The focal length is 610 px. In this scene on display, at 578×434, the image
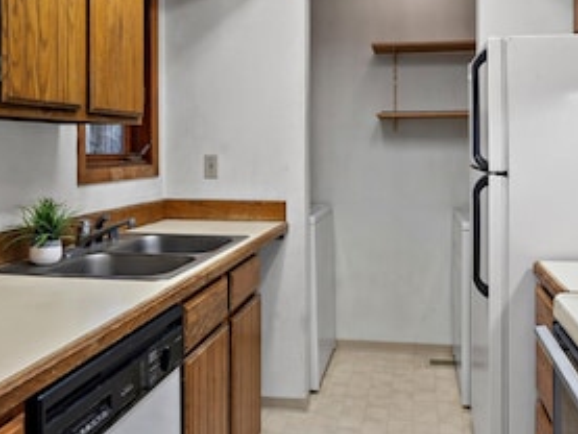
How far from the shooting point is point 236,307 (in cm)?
235

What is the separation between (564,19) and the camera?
9.15 feet

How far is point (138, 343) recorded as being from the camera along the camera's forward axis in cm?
151

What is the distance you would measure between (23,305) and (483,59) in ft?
5.90

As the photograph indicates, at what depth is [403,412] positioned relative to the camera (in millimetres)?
3178

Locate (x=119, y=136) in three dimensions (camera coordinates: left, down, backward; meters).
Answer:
(0.81, -0.40, -2.99)

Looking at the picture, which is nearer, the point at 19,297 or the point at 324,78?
the point at 19,297

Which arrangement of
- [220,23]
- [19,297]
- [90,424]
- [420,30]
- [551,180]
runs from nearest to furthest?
[90,424], [19,297], [551,180], [220,23], [420,30]

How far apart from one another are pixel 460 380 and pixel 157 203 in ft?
6.10

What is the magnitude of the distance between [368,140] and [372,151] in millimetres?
73

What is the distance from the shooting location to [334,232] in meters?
4.00

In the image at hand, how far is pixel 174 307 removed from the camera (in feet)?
5.71

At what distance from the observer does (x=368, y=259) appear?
4.03 m

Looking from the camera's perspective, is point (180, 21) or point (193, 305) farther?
point (180, 21)

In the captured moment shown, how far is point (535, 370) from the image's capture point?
2.17 m

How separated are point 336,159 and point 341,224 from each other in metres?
0.42

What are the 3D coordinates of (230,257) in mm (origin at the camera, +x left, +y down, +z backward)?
(200, 133, -2187)

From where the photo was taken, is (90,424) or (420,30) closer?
(90,424)

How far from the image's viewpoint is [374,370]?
3.73 metres

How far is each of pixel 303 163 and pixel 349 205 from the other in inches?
38.8

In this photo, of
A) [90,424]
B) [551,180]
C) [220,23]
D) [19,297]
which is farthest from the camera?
[220,23]

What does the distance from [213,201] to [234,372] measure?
1.14 m

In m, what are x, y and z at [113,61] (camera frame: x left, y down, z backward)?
(0.60, -0.54, -2.09)
